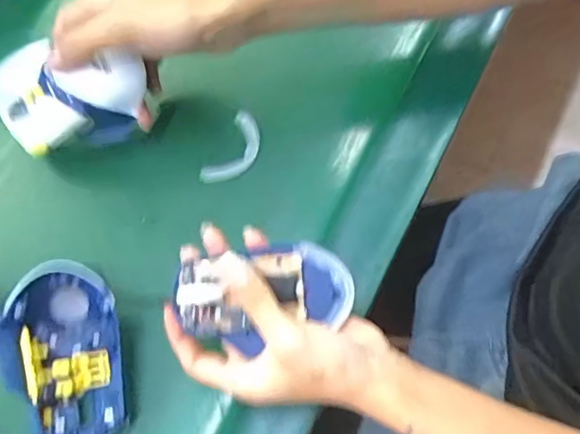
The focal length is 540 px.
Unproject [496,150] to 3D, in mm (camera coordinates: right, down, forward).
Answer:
(520, -159, 1346)

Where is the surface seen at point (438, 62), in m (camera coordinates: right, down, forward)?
(0.126, -0.125, 0.465)

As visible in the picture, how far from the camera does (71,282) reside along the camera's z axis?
38.4cm

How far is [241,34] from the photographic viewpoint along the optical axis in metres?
0.40

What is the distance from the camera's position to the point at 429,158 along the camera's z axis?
0.43 meters

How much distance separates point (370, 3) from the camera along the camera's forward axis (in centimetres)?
40.7

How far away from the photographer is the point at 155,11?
0.38 m

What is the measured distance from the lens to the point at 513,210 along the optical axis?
490 millimetres

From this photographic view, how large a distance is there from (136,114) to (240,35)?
10.0cm

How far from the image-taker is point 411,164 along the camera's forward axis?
1.433 feet

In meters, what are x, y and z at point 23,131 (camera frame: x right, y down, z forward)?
(-0.199, -0.061, 0.437)

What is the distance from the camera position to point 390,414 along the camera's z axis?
1.018 ft

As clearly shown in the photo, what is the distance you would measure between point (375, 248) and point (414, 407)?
13.1cm

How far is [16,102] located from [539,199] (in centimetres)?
43.3

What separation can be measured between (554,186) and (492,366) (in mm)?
169

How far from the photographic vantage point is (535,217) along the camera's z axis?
473 mm
